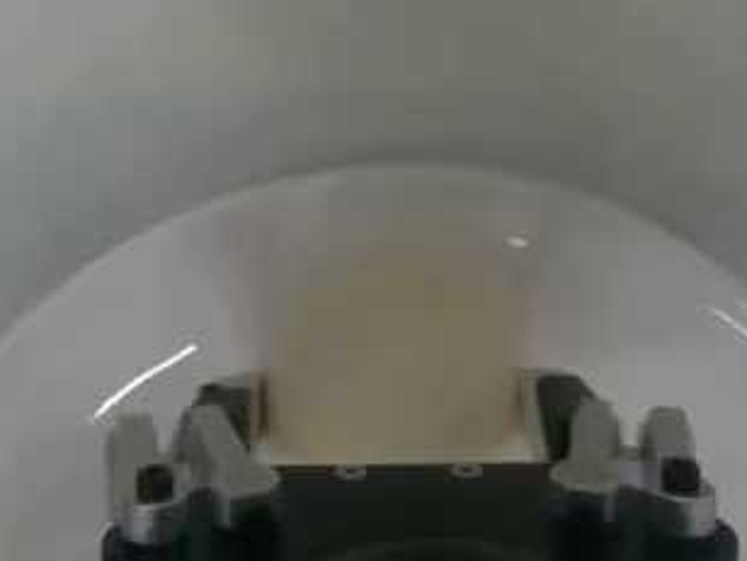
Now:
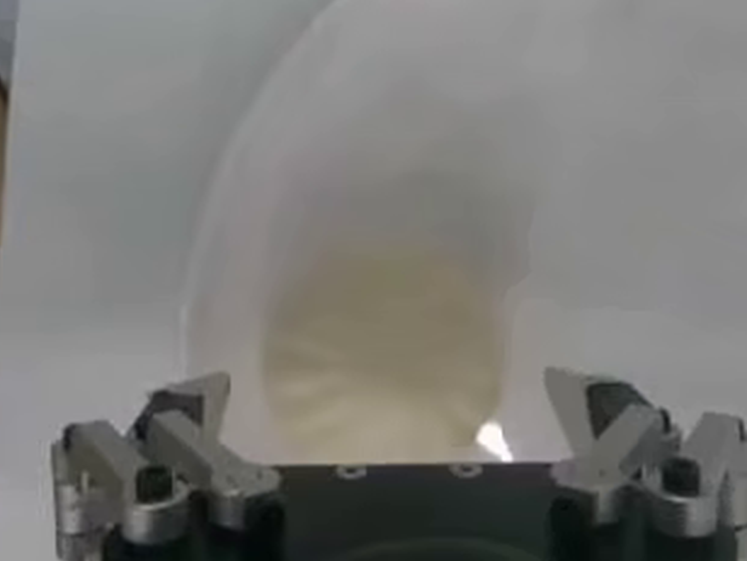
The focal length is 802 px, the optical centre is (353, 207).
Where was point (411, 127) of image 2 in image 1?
[78, 497]
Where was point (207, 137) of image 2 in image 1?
out of view
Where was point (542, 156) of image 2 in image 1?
hidden
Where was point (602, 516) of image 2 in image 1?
on the gripper
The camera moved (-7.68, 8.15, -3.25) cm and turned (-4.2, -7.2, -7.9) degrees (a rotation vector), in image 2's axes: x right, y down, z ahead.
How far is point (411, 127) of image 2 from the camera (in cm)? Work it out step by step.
In image 1: (78, 497)
Lens distortion: small
With the camera's turn undone = (78, 497) rotated by (4.2, 7.2, 7.9) degrees = (160, 392)
Parallax in y = 392 − 127 = 265 px
Pixels from centre = 392 − 207 = 185 px
Depth = (focal length × move down − pixels from centre × move ahead) / parallax = (802 × 8.15 − 185 × (-3.25)) / 265 = (6536.3 − (-601.25)) / 265 = 7137.55 / 265 = 26.9 cm
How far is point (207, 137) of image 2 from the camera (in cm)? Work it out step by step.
In image 1: out of view, so can't triangulate
Estimated depth ≈ 28.1 cm
